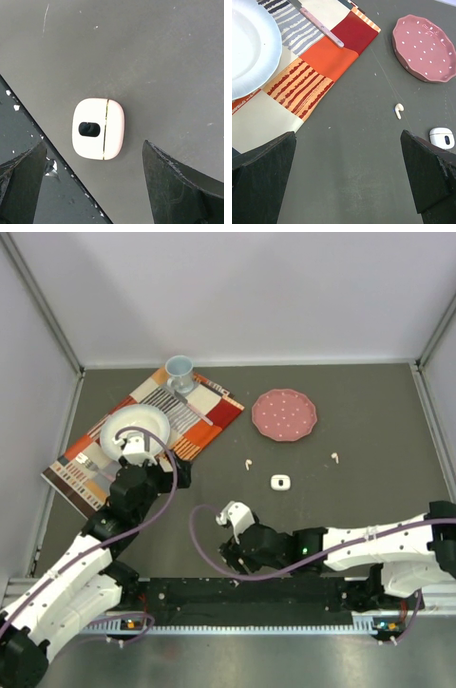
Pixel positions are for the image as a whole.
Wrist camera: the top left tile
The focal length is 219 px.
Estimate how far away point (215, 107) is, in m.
0.194
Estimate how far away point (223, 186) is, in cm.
7.7
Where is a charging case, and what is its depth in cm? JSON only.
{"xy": [98, 129], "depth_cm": 18.3}
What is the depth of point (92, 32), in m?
0.204
